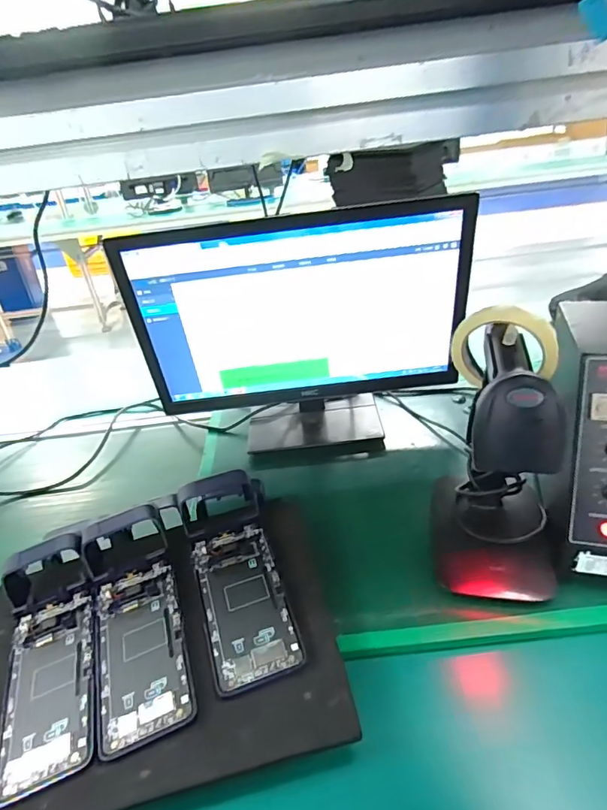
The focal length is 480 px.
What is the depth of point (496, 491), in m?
0.42
